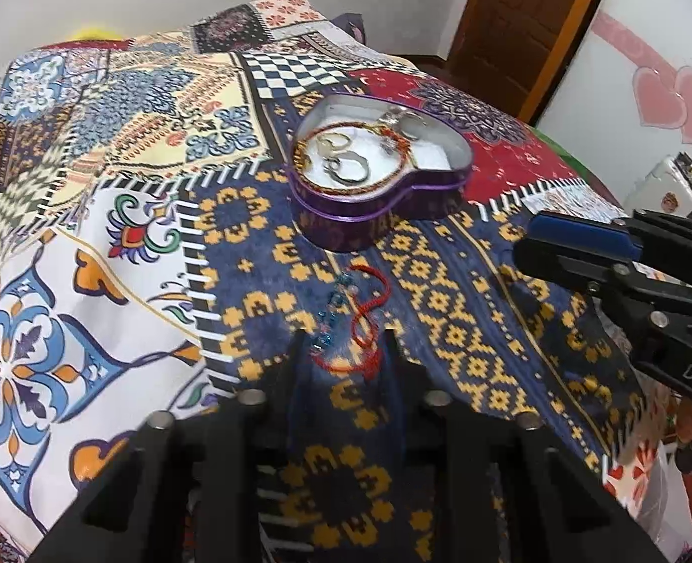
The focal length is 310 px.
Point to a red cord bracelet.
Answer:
(364, 340)

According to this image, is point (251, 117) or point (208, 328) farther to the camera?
point (251, 117)

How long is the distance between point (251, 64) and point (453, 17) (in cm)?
202.4

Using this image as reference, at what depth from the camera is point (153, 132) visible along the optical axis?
165mm

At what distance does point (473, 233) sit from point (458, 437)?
11.7cm

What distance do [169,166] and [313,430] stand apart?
6.73 inches

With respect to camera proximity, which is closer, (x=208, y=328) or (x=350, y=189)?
(x=208, y=328)

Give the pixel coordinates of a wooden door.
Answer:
[521, 14]

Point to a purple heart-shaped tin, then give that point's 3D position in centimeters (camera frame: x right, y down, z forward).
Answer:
(381, 219), at (1.6, -2.8, 13.6)

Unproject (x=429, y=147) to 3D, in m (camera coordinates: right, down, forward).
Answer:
(0.047, -0.075, 0.157)

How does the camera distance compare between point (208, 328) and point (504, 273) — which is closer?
point (208, 328)

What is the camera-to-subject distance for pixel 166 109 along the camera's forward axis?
179mm

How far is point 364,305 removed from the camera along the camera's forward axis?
0.441 ft

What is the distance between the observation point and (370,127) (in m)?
0.162

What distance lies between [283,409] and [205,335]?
0.197 feet

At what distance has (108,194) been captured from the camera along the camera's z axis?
0.126 metres

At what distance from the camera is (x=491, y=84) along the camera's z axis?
4.690 feet

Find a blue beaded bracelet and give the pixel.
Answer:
(333, 310)

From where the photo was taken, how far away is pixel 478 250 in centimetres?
14.9

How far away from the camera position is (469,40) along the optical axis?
137.6 cm

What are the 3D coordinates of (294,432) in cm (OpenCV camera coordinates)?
(-1.4, 4.1, 7.6)
